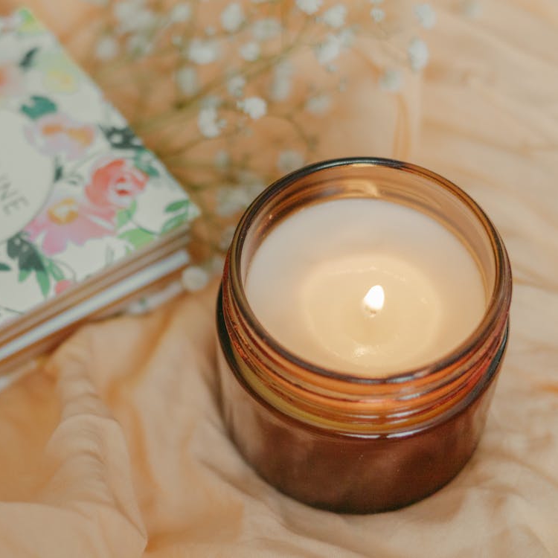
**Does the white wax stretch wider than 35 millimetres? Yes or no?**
yes

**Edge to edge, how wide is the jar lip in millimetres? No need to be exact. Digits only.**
78

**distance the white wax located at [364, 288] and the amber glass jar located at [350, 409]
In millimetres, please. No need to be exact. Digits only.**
52

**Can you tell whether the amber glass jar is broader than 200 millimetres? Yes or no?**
no

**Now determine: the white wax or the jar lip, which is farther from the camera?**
white wax

